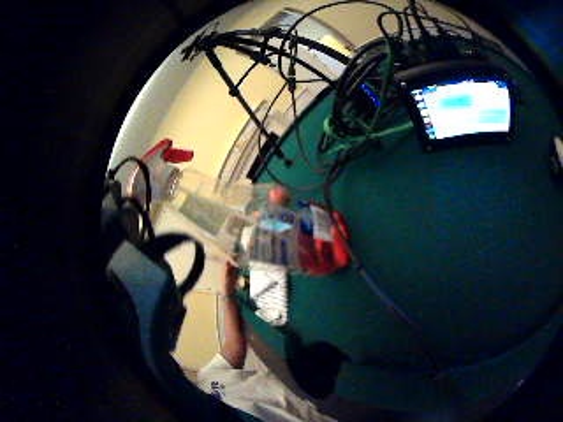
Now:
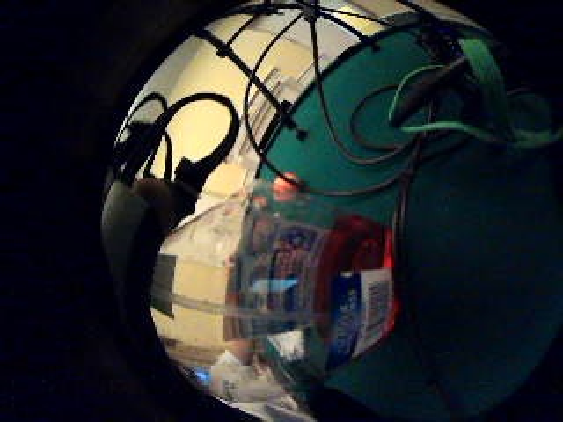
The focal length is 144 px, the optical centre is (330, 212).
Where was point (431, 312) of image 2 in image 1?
[357, 232]
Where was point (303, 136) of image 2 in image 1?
[289, 164]
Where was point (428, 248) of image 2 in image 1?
[350, 201]
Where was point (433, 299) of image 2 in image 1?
[356, 224]
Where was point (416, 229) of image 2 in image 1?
[344, 195]
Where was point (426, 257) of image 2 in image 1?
[350, 206]
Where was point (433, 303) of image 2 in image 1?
[357, 226]
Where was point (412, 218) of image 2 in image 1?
[342, 191]
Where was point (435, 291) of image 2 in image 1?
[356, 220]
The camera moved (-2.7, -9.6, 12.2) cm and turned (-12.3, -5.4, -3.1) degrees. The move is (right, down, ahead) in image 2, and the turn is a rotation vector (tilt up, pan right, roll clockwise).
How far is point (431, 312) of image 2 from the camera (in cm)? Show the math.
Same point in image 1: (357, 232)
Lens distortion: too large to triangulate
Depth ≈ 8.1 cm
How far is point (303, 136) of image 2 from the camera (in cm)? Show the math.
Same point in image 1: (289, 164)
Lens distortion: too large to triangulate
Depth ≈ 40.2 cm
